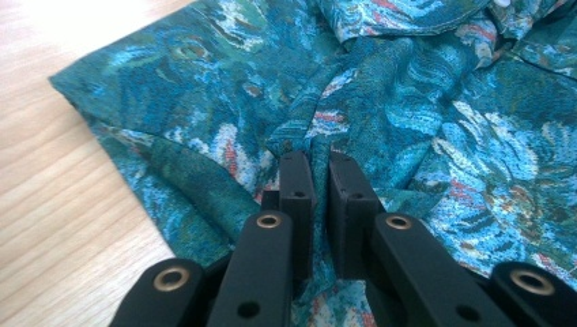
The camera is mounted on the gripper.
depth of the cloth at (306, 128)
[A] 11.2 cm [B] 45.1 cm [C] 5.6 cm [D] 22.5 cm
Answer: [A]
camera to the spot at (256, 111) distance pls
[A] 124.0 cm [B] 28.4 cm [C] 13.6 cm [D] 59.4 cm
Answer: [C]
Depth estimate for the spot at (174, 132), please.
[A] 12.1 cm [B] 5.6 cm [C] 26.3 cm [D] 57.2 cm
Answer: [A]
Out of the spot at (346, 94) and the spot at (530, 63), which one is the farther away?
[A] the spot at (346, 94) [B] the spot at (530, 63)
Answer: [B]
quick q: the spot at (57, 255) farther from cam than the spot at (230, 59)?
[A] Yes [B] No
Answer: [B]
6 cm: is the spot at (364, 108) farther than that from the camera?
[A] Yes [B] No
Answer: [A]
